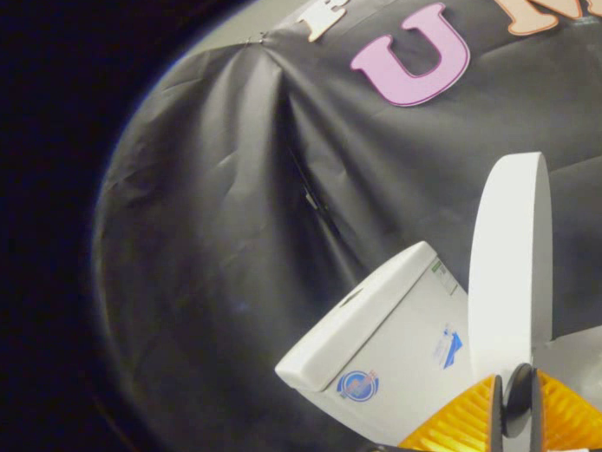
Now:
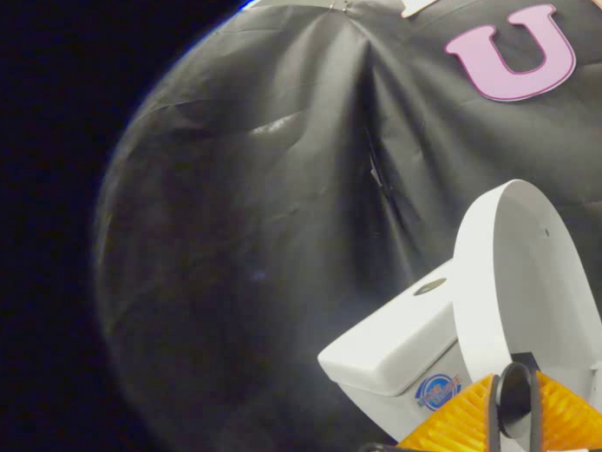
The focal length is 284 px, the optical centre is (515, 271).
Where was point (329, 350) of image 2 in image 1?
[281, 363]
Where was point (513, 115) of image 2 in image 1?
[422, 117]
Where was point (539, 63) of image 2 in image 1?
[436, 63]
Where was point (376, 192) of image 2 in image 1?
[313, 214]
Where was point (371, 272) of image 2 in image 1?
[324, 291]
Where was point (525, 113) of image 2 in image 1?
[432, 112]
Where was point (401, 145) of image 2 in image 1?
[325, 167]
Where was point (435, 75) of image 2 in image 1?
[347, 92]
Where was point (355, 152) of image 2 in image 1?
[285, 182]
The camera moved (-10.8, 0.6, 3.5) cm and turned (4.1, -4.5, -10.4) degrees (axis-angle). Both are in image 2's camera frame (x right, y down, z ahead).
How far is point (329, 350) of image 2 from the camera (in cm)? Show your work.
Same point in image 1: (281, 363)
Lens distortion: too large to triangulate
Depth ≈ 21.7 cm
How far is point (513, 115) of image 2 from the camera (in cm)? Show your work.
Same point in image 1: (422, 117)
Lens distortion: too large to triangulate
Depth ≈ 62.1 cm
